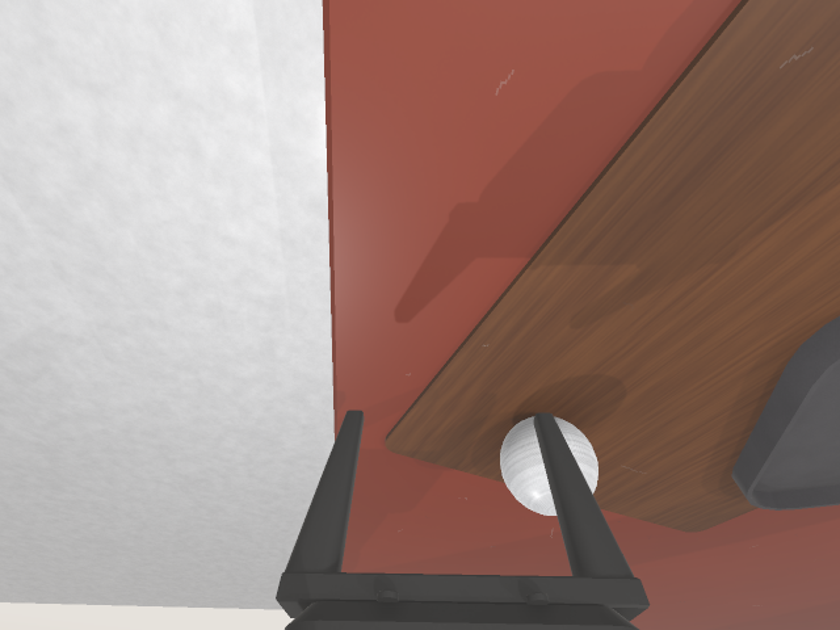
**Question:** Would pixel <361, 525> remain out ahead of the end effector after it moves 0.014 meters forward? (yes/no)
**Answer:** yes

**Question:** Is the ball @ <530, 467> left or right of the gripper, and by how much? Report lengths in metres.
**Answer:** 0.036 right

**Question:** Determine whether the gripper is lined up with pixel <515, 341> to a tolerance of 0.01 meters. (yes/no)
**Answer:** no

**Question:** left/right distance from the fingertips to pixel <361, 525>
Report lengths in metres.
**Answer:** 0.053 left

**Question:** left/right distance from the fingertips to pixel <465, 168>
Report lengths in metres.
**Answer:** 0.003 right

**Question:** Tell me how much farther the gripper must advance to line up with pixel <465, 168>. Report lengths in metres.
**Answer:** 0.033

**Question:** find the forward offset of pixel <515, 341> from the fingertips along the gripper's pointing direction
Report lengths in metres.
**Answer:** 0.031

